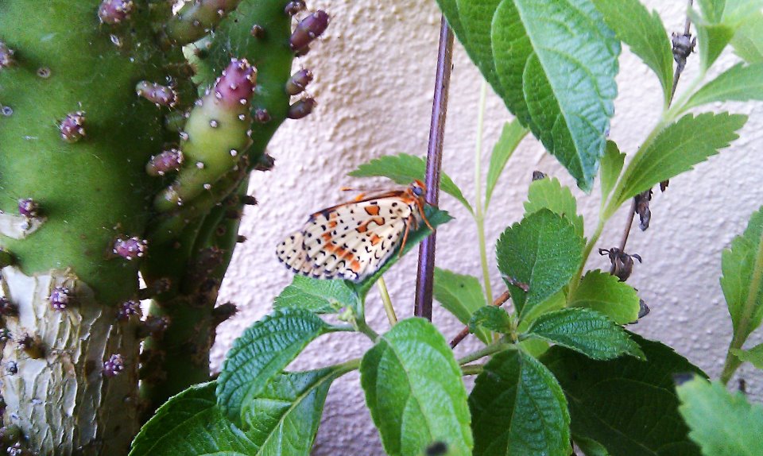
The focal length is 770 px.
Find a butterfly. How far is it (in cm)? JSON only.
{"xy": [355, 234], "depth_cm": 12.9}
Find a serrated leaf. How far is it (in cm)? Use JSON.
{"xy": [678, 151], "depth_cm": 13.6}
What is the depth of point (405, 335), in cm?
11.0
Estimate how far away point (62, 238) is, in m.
0.124
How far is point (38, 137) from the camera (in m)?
0.119
